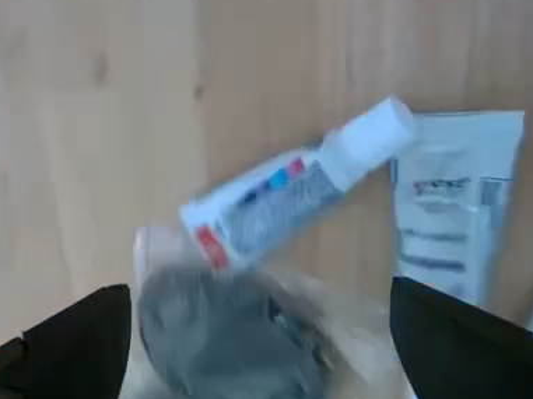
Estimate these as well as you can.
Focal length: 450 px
With the gripper opened to 2 inches, will the small white tube fit between the fingers? (yes/no)

yes

Order the flat white sachet and the small white tube by distance to the camera: which is closest?

flat white sachet

